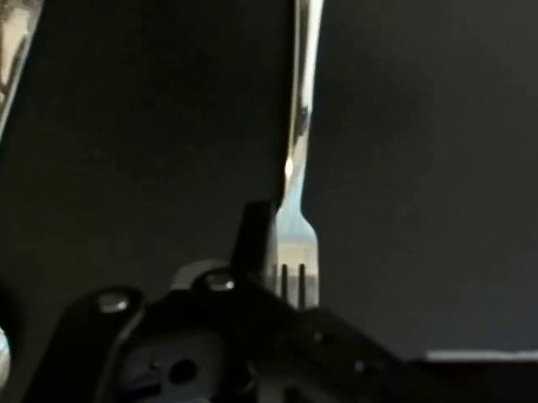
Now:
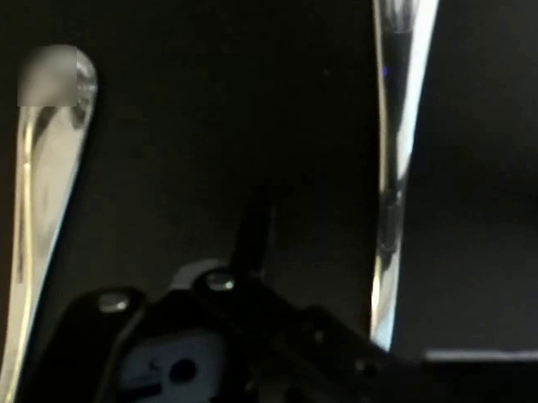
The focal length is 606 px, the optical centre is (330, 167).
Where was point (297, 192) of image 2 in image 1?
[230, 66]
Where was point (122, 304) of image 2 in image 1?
on the gripper
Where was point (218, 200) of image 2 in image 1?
[162, 69]
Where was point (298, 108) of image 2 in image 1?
out of view
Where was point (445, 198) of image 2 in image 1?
[350, 76]
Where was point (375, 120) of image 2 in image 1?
[296, 7]
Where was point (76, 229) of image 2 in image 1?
[32, 90]
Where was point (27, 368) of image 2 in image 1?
out of view
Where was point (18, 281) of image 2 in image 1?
out of view
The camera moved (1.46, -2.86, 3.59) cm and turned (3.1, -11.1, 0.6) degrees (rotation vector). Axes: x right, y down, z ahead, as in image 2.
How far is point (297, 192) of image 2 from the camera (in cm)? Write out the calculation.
In image 1: (230, 66)
Lens distortion: small
With the camera's turn undone = (230, 66) rotated by (-3.1, 11.1, -0.6) degrees = (348, 101)
Parallax in y = 101 - 192 = -91 px
Pixels from centre = 101 - 167 = -66 px
Depth = (focal length * move down - pixels from centre * move ahead) / parallax = (606 * (-2.86) - (-66) * 3.59) / (-91) = (-1733.16 - (-236.94)) / (-91) = -1496.22 / (-91) = 16.4 cm
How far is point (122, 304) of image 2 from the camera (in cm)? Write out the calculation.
In image 1: it moves with the camera, so can't triangulate
Depth by eye ~ 10.6 cm
